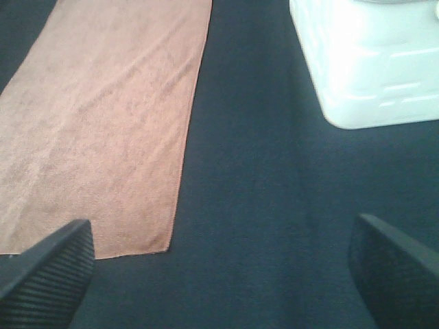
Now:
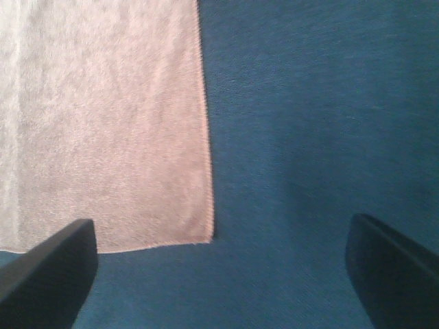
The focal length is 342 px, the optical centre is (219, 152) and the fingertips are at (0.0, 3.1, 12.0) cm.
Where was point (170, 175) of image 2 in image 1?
[147, 209]
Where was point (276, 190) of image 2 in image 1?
[216, 224]
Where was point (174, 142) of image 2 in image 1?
[156, 189]
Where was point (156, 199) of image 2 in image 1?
[132, 224]
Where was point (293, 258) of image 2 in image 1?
[218, 266]
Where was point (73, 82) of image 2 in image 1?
[95, 148]
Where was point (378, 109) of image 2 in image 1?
[278, 185]
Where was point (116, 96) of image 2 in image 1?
[123, 160]
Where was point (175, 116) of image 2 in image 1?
[160, 175]
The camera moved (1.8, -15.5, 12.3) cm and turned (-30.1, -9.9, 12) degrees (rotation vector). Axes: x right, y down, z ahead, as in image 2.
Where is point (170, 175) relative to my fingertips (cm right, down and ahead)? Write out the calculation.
Match in image 1: (147, 209)
Lens distortion: small
With the camera's turn undone = (147, 209) rotated by (30.1, 9.9, -12) degrees = (200, 33)
Shift in y = 33 - 175 = -142 px
Pixels from centre = 33 - 152 = -119 px
Depth = (focal length · move down - pixels from centre · move ahead) / shift = (342 · (-15.5) - (-119) · 12.3) / (-142) = (-5301 - (-1463.7)) / (-142) = -3837.3 / (-142) = 27.0 cm
Right of the camera = (x - centre x) · depth / focal length = (170 - 219) · 27.0 / 342 = -3.9 cm
Down from the camera = (y - centre y) · depth / focal length = (175 - 152) · 27.0 / 342 = 1.8 cm
From the fingertips = (right, down, depth) - fingertips = (-3.9, 1.8, 27.0) - (0.0, 3.1, 12.0) = (-3.9, -1.3, 15.0) cm
If I closed now, would that point be between the fingertips? no
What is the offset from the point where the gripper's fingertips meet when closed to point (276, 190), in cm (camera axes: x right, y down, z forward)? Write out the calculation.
Match in image 1: (216, 224)
Lens distortion: small
With the camera's turn undone = (216, 224) rotated by (30.1, 9.9, -12) degrees = (273, 32)
Shift in y = 32 - 190 = -158 px
Pixels from centre = 32 - 152 = -120 px
Depth = (focal length · move down - pixels from centre · move ahead) / shift = (342 · (-15.5) - (-120) · 12.3) / (-158) = (-5301 - (-1476)) / (-158) = -3825 / (-158) = 24.2 cm
Right of the camera = (x - centre x) · depth / focal length = (276 - 219) · 24.2 / 342 = 4.0 cm
Down from the camera = (y - centre y) · depth / focal length = (190 - 152) · 24.2 / 342 = 2.7 cm
From the fingertips = (right, down, depth) - fingertips = (4.0, 2.7, 24.2) - (0.0, 3.1, 12.0) = (4.0, -0.4, 12.2) cm
If I closed now, would that point be between the fingertips? no
